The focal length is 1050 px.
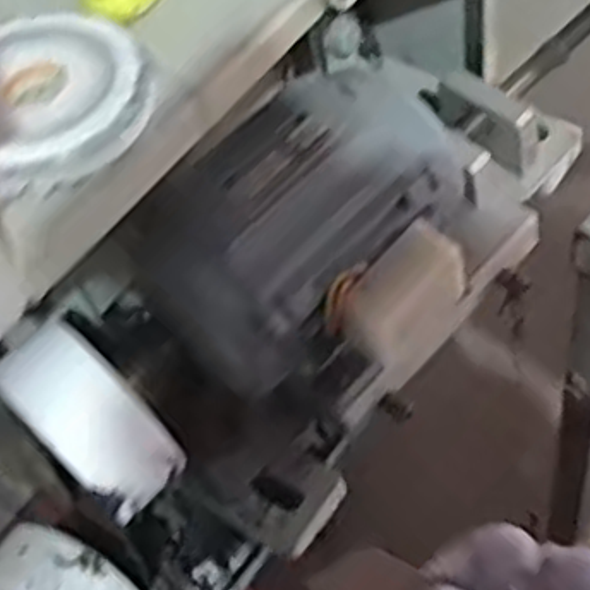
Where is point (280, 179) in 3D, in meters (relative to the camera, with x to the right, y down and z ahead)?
(-0.005, -0.043, 0.391)

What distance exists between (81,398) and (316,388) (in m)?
0.120

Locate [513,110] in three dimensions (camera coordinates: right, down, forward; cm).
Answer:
(10.2, -8.6, 47.8)

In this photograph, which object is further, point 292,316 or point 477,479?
point 477,479

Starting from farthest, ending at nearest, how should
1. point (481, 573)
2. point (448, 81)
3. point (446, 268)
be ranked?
1. point (448, 81)
2. point (446, 268)
3. point (481, 573)

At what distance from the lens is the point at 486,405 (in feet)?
5.267

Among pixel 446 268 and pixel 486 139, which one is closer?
pixel 446 268

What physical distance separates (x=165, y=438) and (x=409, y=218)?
120 mm

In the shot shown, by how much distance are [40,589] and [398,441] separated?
1.274m

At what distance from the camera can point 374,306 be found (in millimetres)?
385

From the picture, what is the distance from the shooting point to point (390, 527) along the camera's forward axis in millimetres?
1680

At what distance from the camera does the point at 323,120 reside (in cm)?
39.9

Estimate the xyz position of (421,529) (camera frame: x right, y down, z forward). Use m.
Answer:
(0.202, 0.371, 1.692)

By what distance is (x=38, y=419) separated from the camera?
364 millimetres

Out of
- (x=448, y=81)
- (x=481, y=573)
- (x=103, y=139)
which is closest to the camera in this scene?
(x=481, y=573)

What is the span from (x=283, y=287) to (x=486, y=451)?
4.358 ft

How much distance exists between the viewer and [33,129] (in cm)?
33.0

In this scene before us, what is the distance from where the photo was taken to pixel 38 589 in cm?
42.6

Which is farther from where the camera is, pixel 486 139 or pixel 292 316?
pixel 486 139

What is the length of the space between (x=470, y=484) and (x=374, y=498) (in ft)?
0.503

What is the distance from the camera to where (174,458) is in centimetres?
38.9

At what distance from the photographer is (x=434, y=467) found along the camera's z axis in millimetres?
1674
